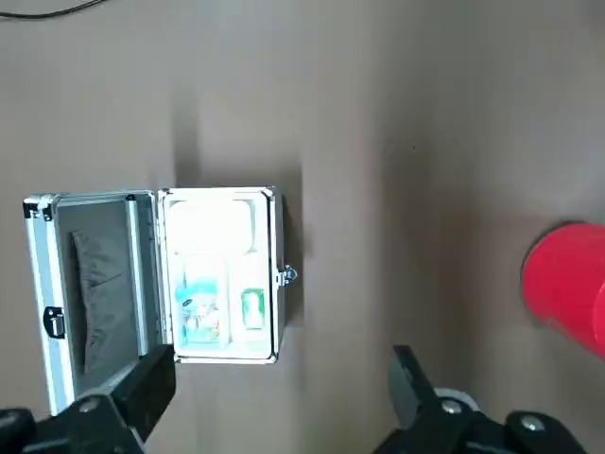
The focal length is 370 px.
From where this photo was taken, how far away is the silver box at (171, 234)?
20.2 in.

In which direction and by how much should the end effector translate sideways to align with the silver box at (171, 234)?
7.2 in to the left.

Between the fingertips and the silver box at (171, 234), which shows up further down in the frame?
The fingertips.

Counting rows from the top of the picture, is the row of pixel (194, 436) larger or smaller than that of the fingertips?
Larger.

